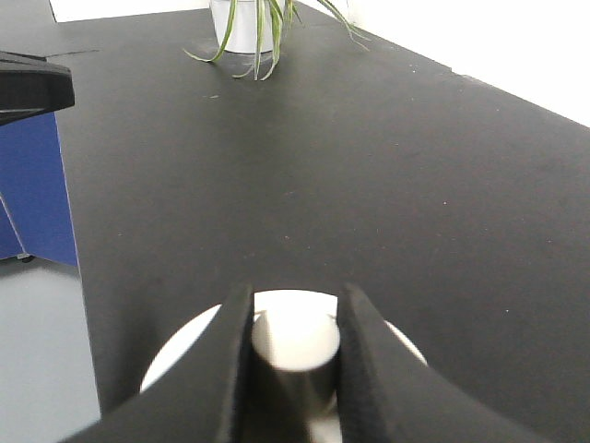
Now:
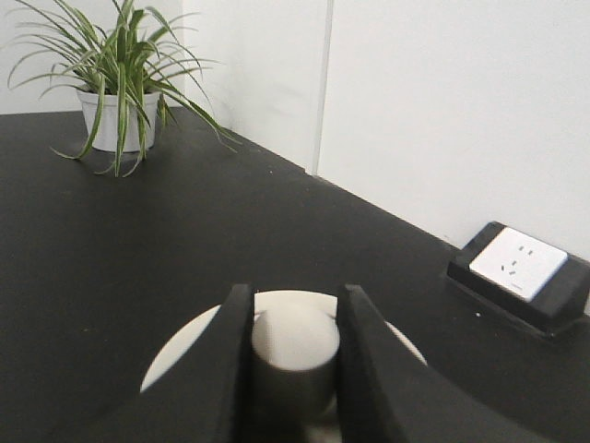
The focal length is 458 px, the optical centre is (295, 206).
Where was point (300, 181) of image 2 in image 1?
[450, 81]
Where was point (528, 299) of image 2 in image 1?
out of view
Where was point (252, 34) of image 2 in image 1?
out of view
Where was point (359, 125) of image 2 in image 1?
[531, 12]
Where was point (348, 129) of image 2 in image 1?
[515, 17]
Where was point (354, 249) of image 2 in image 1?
[531, 159]
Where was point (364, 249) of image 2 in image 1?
[543, 159]
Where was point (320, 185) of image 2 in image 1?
[473, 85]
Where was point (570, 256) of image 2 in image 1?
out of view
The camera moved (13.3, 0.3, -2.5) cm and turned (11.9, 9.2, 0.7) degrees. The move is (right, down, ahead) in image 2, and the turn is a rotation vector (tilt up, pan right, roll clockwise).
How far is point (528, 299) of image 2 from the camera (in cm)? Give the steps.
In image 1: out of view, so can't triangulate
Estimated depth ≈ 57.6 cm
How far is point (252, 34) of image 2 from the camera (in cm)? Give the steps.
In image 1: out of view, so can't triangulate
Estimated depth ≈ 112.2 cm
